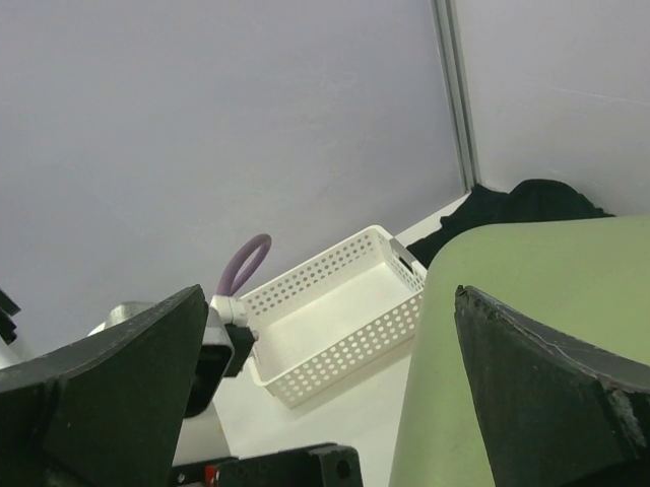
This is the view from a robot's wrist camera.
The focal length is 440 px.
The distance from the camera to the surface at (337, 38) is 73.4cm.
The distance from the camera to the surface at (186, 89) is 67.4cm.
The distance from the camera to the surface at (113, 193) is 69.4cm.
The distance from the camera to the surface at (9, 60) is 57.3cm.
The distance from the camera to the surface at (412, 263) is 68.2cm.
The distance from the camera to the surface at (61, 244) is 69.4cm.
